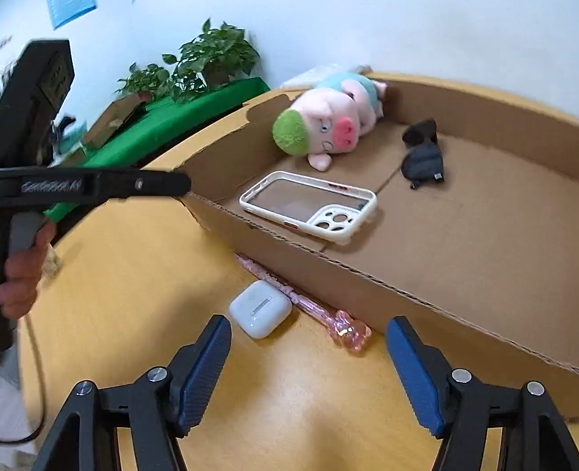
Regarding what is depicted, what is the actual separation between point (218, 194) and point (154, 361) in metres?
0.218

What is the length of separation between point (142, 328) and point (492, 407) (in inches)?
11.30

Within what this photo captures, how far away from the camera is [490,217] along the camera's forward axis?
0.740 feet

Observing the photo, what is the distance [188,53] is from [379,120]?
1097 millimetres

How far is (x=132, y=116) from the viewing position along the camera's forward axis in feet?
4.104

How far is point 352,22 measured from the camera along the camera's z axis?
712 mm

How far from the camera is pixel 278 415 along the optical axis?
15.9 centimetres

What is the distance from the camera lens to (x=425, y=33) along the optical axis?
58.3 centimetres

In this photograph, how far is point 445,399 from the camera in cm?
6.1

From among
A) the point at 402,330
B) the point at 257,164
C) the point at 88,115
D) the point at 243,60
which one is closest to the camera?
the point at 402,330

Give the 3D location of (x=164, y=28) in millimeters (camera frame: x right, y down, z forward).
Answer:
(-881, -1402, 1348)

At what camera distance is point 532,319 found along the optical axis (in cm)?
14.4

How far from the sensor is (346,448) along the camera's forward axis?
132 mm

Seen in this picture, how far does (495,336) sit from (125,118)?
5.243 feet

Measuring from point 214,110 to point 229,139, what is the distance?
89.6 centimetres

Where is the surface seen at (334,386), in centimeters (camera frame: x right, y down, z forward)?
(2.9, 10.1, 16.5)

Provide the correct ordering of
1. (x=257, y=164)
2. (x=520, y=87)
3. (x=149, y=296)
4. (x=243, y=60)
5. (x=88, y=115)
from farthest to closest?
1. (x=88, y=115)
2. (x=243, y=60)
3. (x=520, y=87)
4. (x=257, y=164)
5. (x=149, y=296)

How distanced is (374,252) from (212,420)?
19.2 centimetres

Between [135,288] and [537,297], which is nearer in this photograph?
[537,297]

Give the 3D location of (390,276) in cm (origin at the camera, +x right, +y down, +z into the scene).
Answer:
(8.2, 3.3, 21.4)

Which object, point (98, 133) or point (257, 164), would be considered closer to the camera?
point (257, 164)

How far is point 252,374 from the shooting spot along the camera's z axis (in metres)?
0.186

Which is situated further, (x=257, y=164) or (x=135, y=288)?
(x=257, y=164)
